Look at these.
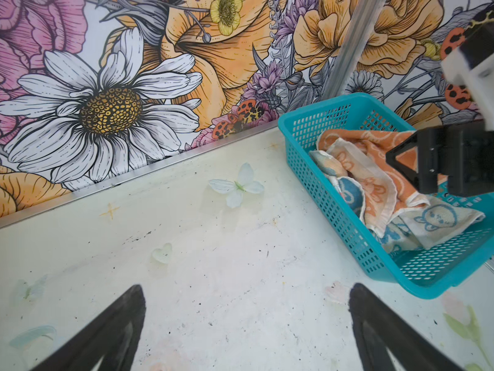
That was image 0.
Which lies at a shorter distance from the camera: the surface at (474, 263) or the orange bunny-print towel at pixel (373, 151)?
the surface at (474, 263)
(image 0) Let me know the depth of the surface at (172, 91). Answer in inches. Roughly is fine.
15 inches.
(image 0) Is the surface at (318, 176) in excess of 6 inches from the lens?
Yes
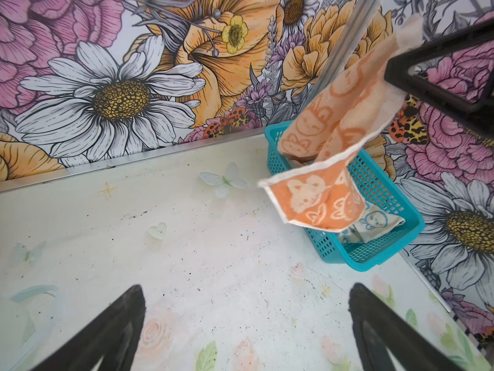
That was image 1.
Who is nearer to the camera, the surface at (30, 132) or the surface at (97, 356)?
Should be the surface at (97, 356).
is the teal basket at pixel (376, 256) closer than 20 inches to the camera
Yes
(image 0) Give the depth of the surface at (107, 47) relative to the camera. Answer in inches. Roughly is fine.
Maybe 12 inches.
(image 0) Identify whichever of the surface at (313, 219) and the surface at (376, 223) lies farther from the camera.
The surface at (313, 219) sits farther back.
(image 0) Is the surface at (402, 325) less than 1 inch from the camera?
No
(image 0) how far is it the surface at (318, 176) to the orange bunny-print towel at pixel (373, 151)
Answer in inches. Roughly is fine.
That's roughly 6 inches.
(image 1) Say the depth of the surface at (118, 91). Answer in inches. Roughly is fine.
I'd estimate 15 inches.
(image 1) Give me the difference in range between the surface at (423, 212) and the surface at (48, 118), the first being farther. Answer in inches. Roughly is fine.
Roughly 7 inches.
